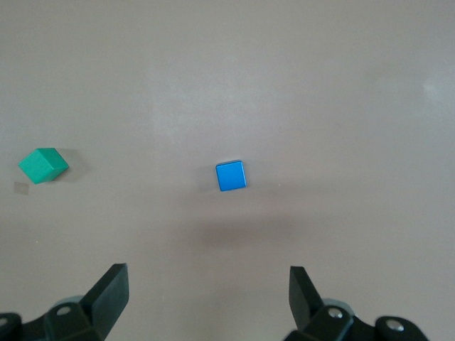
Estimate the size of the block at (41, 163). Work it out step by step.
Real size ≈ 6.0 cm
Edges: (33, 152), (53, 178)
Size in the image = √((53 - 33)² + (178 - 152)²) = 33 px
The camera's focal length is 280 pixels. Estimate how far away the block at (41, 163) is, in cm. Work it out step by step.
Depth = focal length × real size / size in the image = 280 × 6.0 / 33 = 50.9 cm
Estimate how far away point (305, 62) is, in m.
0.536
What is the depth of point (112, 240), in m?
0.575
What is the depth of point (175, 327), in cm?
60.0
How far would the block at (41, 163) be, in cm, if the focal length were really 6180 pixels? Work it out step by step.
Depth = focal length × real size / size in the image = 6180 × 6.0 / 33 = 1123.6 cm
